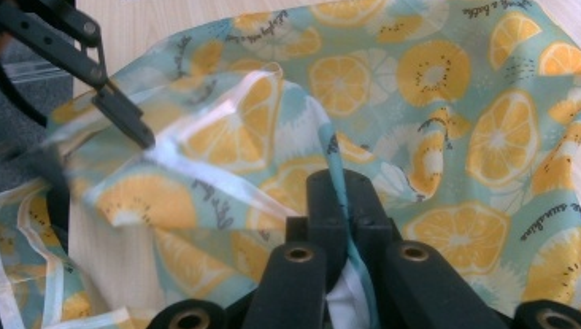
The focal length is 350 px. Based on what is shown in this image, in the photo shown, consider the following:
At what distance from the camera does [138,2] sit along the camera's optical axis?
1.209ft

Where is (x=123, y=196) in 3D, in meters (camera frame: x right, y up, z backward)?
(-0.090, -0.017, -0.188)

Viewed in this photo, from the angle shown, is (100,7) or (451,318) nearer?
(451,318)

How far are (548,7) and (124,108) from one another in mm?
478

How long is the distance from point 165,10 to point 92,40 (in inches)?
8.04

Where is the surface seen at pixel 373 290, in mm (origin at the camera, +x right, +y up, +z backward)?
(18, -27, -73)

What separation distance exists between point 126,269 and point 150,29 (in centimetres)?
23.8

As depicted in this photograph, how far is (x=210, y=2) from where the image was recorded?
1.224 feet

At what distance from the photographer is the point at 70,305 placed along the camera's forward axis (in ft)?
0.635

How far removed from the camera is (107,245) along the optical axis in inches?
8.88

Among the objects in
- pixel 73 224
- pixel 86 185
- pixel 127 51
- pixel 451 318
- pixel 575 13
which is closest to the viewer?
pixel 451 318

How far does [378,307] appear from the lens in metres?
0.071

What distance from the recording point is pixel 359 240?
75 millimetres

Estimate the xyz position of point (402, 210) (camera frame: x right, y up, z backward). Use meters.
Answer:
(0.073, -0.030, -0.221)

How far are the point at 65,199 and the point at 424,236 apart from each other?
0.241 m

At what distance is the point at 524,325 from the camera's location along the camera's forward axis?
0.052m

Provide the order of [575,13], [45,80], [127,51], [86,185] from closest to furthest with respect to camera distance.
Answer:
[86,185], [127,51], [575,13], [45,80]

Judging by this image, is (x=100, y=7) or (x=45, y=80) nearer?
(x=100, y=7)

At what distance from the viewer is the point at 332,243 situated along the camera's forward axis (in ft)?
0.244

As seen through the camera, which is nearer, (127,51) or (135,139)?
(135,139)

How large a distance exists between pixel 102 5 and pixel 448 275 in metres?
0.416

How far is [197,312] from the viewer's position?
0.057m
